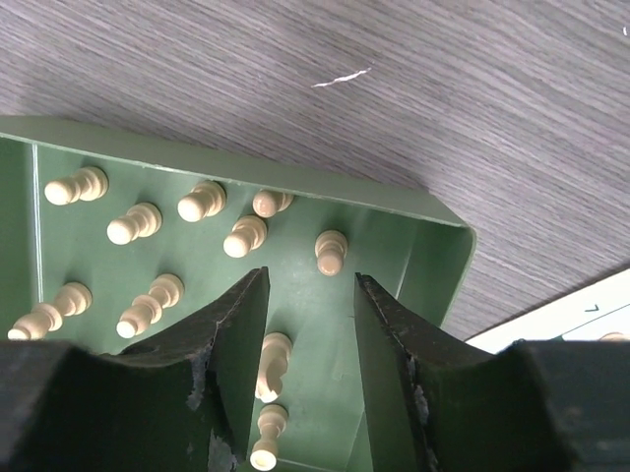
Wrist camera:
The distance from the camera to the point at x=348, y=177 comes out to seventeen centimetres.
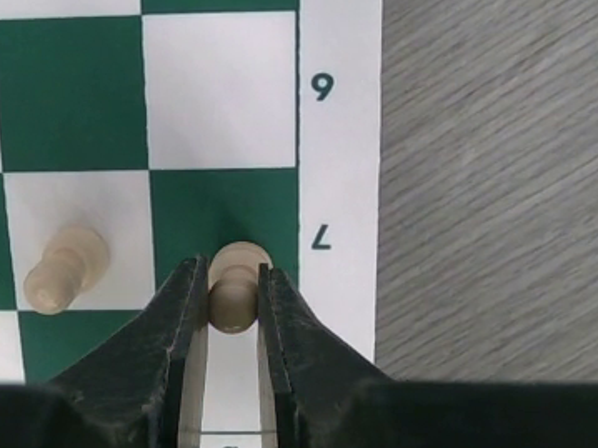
The distance from the camera to the point at x=149, y=347 comes out to nine centimetres.
